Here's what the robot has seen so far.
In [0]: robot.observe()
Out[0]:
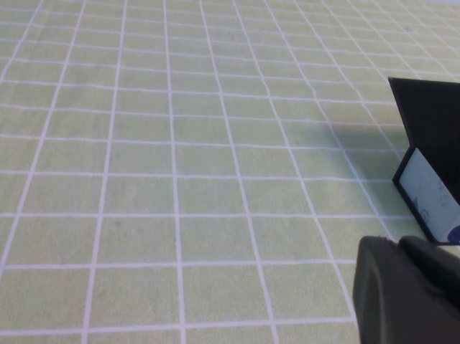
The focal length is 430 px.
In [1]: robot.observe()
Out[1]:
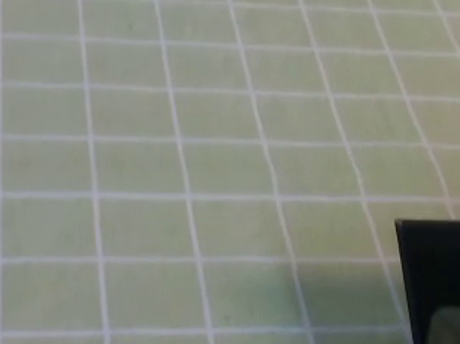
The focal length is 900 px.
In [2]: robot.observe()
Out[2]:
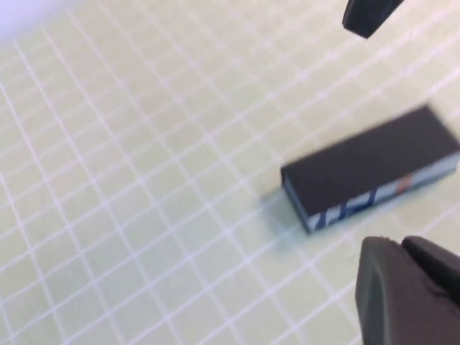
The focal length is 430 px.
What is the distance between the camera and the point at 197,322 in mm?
Depth: 424 mm.
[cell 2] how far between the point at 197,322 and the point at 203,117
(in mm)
Around 253 mm, point to point.
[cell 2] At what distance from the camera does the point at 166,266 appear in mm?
460 mm from the camera.
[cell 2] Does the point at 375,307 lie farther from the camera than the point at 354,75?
Nope.
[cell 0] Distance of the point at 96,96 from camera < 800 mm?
Yep.
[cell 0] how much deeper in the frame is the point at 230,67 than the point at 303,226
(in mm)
Estimated 165 mm.
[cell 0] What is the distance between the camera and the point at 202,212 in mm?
About 292 mm.
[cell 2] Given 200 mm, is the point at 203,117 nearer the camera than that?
Nope.
